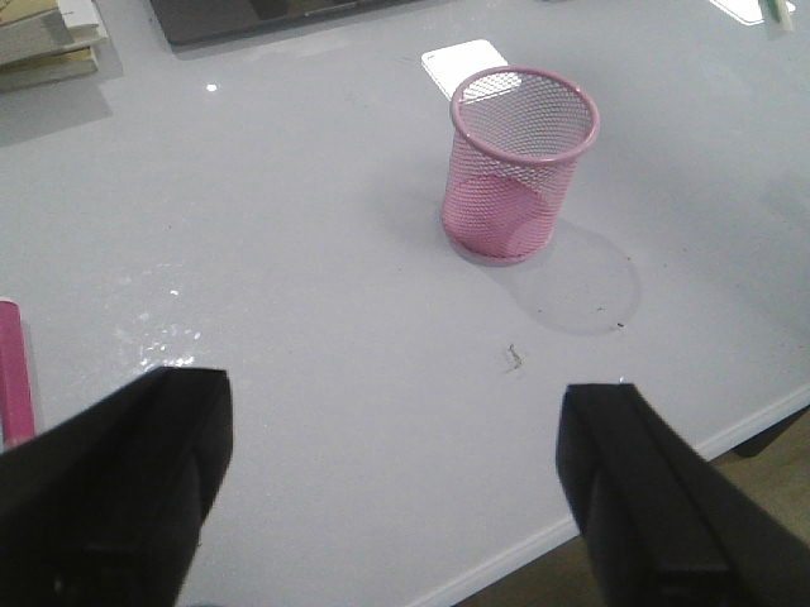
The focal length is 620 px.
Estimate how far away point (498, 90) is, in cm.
40.6
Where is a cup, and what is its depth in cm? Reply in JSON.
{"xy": [519, 166], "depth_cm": 35.4}
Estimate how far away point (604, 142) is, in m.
0.512
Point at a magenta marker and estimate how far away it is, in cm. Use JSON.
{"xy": [14, 386], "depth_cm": 35.2}
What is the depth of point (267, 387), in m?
0.371
